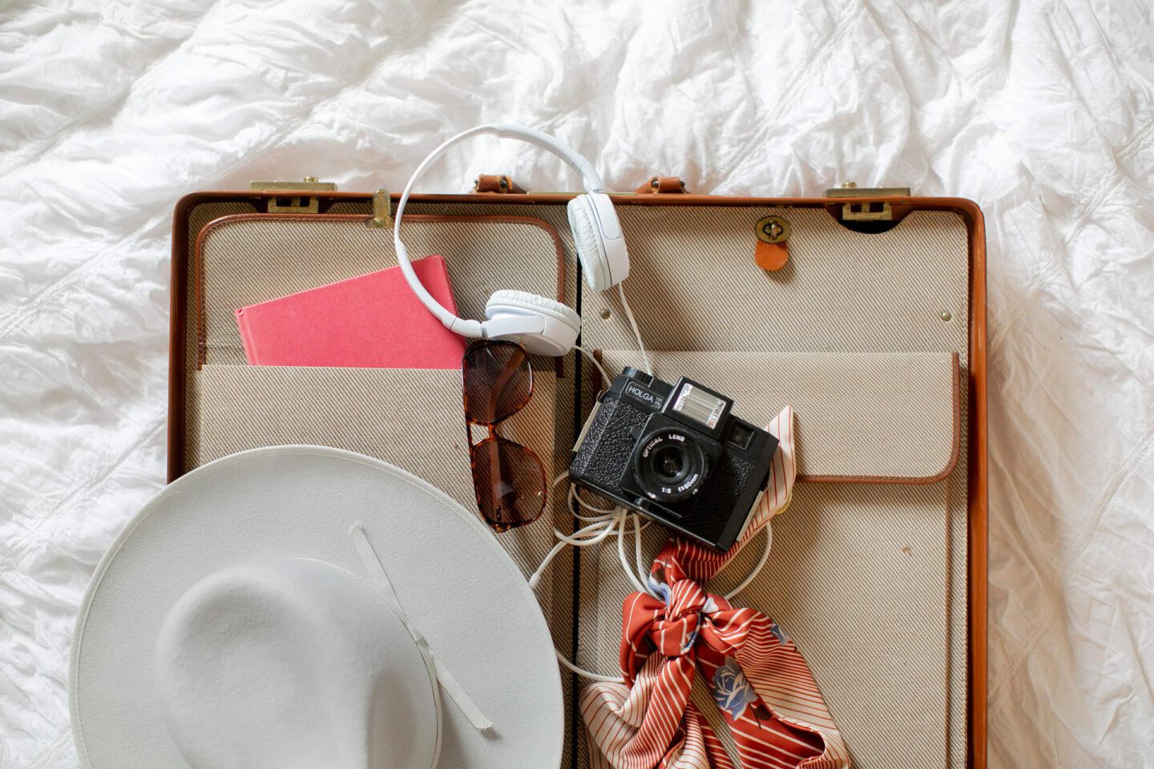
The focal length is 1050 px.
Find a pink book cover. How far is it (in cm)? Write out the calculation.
Position in the image: (357, 323)
Edge pixels: (241, 335), (456, 309)
Size in the image = √((456 - 241)² + (335 - 309)²) = 217 px
Real size ≈ 16.3 cm
Distance = focal length · real size / size in the image = 1050 · 16.3 / 217 = 78.9 cm
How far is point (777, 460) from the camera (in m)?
0.77
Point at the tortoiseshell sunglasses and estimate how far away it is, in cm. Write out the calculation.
Position in the image: (500, 454)
Edge pixels: (486, 339), (514, 526)
Size in the image = √((514 - 486)² + (526 - 339)²) = 189 px
Real size ≈ 13.5 cm
Distance = focal length · real size / size in the image = 1050 · 13.5 / 189 = 75.0 cm
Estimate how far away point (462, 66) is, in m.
0.90
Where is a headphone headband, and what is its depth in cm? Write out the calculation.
Position in the image: (434, 156)
Edge pixels: (411, 287), (545, 133)
Size in the image = √((545 - 411)² + (287 - 133)²) = 204 px
Real size ≈ 15.4 cm
Distance = focal length · real size / size in the image = 1050 · 15.4 / 204 = 79.3 cm
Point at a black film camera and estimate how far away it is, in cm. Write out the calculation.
Position in the image: (675, 456)
Edge pixels: (590, 419), (758, 495)
Size in the image = √((758 - 590)² + (495 - 419)²) = 184 px
Real size ≈ 13.5 cm
Distance = focal length · real size / size in the image = 1050 · 13.5 / 184 = 77.0 cm
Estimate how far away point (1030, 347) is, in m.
0.88
